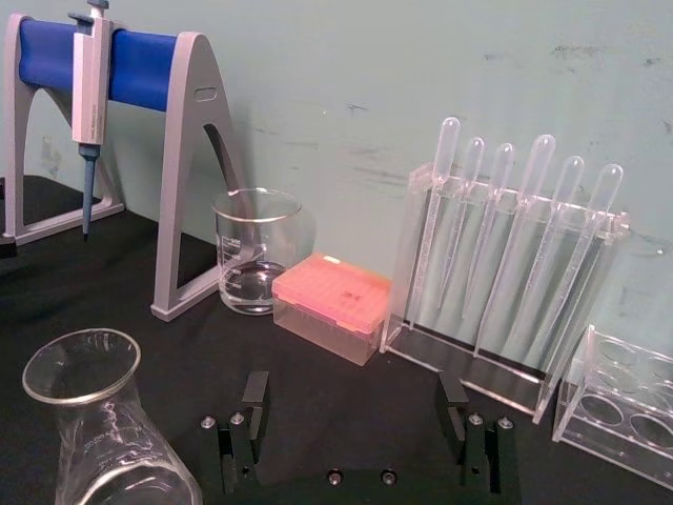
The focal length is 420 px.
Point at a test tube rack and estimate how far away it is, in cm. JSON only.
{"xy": [503, 265], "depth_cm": 38.2}
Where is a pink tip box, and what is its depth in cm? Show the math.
Position in the image: (330, 302)
Opposite edges: (273, 281), (382, 325)
Size in the image = sqrt((382 - 273)**2 + (325 - 281)**2) = 118 px
Real size ~ 11.7 cm
Distance = focal length * real size / size in the image = 420 * 11.7 / 118 = 41.6 cm
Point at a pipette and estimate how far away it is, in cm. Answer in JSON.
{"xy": [449, 132], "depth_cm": 34.5}
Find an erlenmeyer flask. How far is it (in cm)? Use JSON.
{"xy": [118, 462], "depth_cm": 18.8}
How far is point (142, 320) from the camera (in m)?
0.429
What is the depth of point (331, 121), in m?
0.423
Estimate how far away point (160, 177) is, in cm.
59.9
